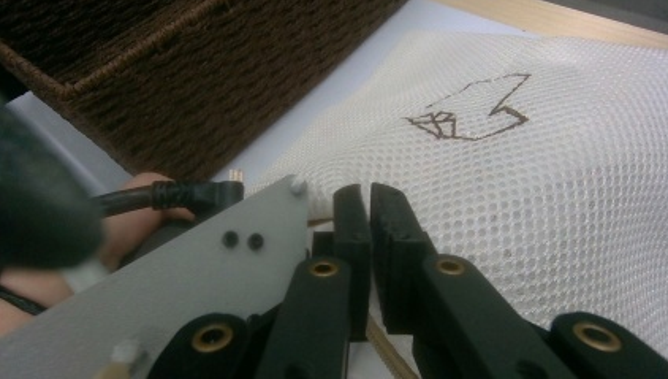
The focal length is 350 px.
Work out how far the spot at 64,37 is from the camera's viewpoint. 0.358 m
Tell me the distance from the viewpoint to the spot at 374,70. 0.330 m
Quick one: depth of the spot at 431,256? 0.075 m
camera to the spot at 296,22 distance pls 0.272 m
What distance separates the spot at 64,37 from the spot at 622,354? 0.485 m
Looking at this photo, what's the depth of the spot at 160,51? 0.202 m
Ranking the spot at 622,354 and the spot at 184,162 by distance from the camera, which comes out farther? the spot at 184,162
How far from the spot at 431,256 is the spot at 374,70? 0.286 m
